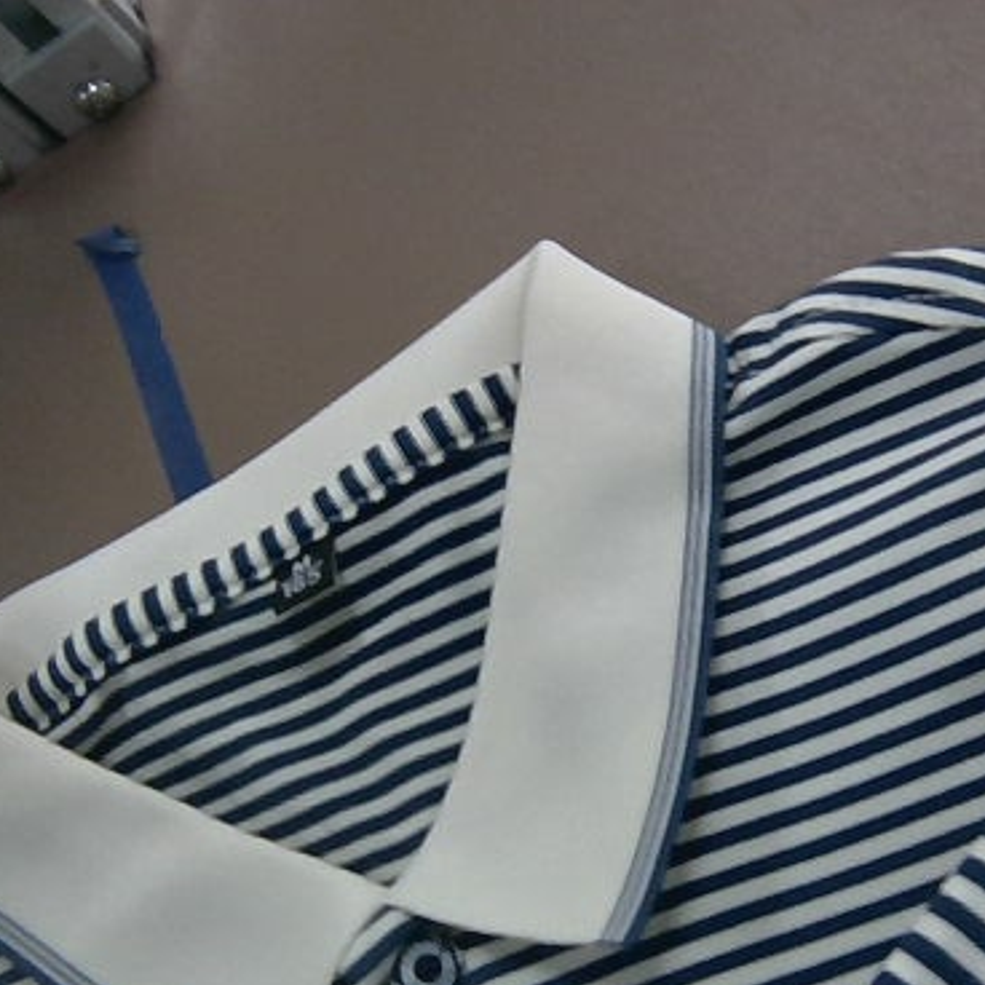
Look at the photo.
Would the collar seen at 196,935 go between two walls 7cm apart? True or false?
false
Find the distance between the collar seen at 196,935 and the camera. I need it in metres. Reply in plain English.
The collar seen at 196,935 sits 0.233m from the camera.
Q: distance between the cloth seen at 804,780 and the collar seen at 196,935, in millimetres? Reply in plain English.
The direct distance between the cloth seen at 804,780 and the collar seen at 196,935 works out to 117mm.
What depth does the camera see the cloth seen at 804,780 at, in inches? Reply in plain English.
The range from the camera to the cloth seen at 804,780 is 8.3in.
